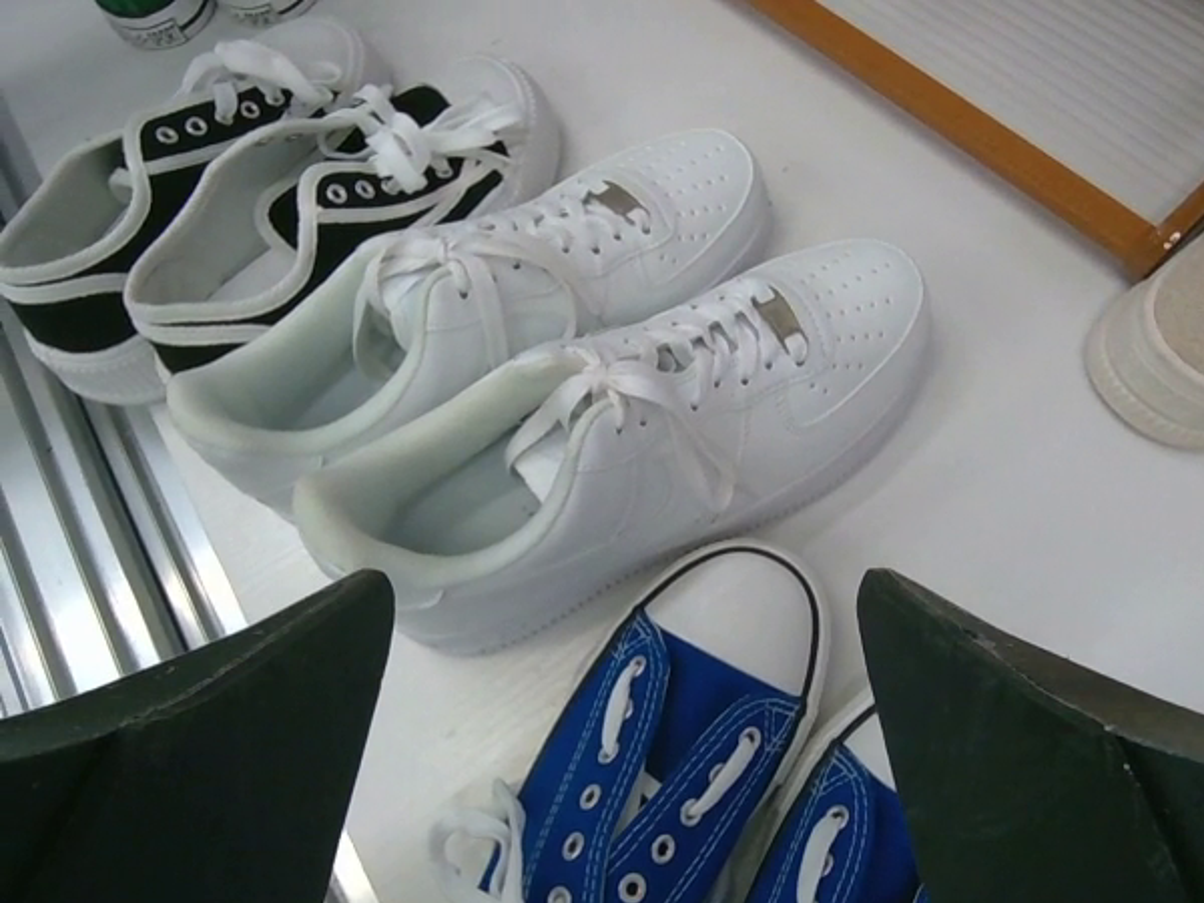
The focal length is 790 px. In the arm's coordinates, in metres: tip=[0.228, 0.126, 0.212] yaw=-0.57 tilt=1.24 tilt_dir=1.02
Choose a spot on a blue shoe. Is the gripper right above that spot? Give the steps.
Blue shoe: pixel (689, 717)
Going straight down, the gripper lands at: (649, 693)
Offset right in the image ≈ 0.015 m
Offset up in the image ≈ -0.008 m
Image right, in the arm's axes = (cos(yaw), sin(yaw)) = (cos(-0.57), sin(-0.57)) = (0.842, -0.540)
Image up, in the arm's axes = (-sin(yaw), cos(yaw)) = (0.540, 0.842)
Move = offset right × image right + offset up × image up = 0.015 × (0.842, -0.540) + (-0.008) × (0.540, 0.842) = (0.008, -0.015) m
New position = tip + move = (0.228, 0.126) + (0.008, -0.015) = (0.236, 0.111) m
Length of the move = √(0.008² + (-0.015)²) = 0.017 m
Lined up (within 0.02 m)? 0.017 < 0.02, so yes
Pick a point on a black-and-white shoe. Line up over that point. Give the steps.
Black-and-white shoe: pixel (310, 189)
Going straight down, the gripper lands at: (649, 693)
Offset right in the image ≈ -0.146 m
Offset up in the image ≈ 0.211 m
Image right, in the arm's axes = (cos(yaw), sin(yaw)) = (cos(-0.57), sin(-0.57)) = (0.842, -0.540)
Image up, in the arm's axes = (-sin(yaw), cos(yaw)) = (0.540, 0.842)
Move = offset right × image right + offset up × image up = -0.146 × (0.842, -0.540) + 0.211 × (0.540, 0.842) = (-0.009, 0.257) m
New position = tip + move = (0.228, 0.126) + (-0.009, 0.257) = (0.219, 0.383) m
Length of the move = √((-0.009)² + 0.257²) = 0.257 m
Lined up before moving (within 0.02 m)? 0.257 ≥ 0.02, so no
